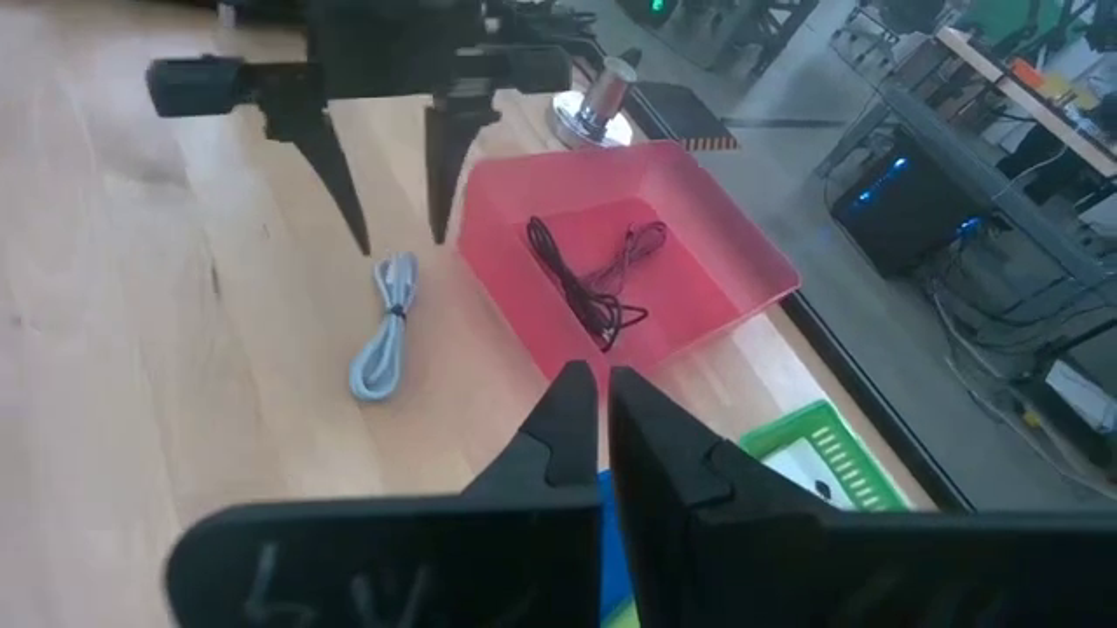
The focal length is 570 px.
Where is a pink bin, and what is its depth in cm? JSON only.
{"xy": [719, 273], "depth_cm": 54.8}
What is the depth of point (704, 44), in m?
3.50
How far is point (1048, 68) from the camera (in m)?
2.72
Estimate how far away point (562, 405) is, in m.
0.09
